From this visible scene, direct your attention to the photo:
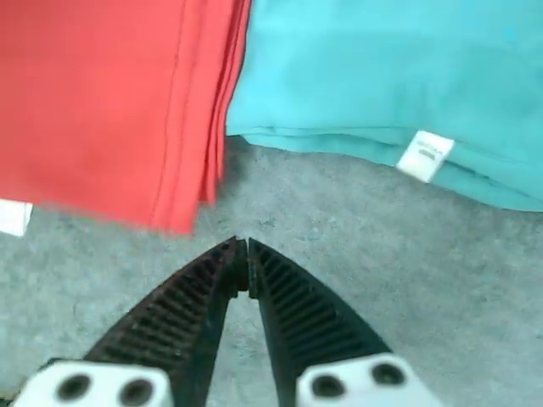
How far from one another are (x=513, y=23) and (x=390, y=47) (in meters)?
0.05

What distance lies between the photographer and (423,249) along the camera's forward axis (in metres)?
0.20

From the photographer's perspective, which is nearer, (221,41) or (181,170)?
(221,41)

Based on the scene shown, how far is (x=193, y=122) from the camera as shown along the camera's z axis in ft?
0.53

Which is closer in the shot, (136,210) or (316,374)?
(316,374)

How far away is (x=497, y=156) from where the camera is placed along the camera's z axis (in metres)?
0.14

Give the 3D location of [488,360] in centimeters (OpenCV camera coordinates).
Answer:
(12.9, 9.4, 22.5)

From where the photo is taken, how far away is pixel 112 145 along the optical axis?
172 mm

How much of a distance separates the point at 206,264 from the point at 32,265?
13.2cm

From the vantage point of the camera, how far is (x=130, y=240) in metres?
0.19

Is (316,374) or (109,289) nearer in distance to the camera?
(316,374)

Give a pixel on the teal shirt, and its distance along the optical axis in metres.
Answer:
[382, 76], 0.136 metres

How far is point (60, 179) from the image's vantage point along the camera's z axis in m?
0.18

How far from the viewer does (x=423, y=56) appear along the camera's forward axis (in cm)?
13.6

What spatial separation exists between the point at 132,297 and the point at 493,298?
0.19m

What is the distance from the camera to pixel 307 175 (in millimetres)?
180

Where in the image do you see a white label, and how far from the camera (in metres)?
(424,155), 0.150 metres

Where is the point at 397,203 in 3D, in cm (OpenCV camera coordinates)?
(6.3, 0.2, 18.5)

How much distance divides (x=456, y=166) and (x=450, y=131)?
1.5cm
